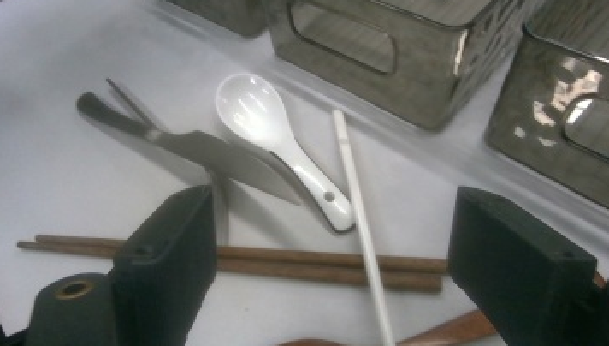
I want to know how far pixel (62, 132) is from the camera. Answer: about 28.7 cm
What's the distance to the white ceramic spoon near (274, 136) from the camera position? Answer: about 24.0 cm
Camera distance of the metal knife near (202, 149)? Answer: about 22.1 cm
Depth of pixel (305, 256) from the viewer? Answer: about 19.7 cm
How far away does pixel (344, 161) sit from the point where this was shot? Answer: about 22.4 cm
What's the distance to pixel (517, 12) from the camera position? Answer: about 22.0 cm
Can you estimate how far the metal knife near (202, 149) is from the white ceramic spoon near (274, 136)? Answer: about 4.6 cm
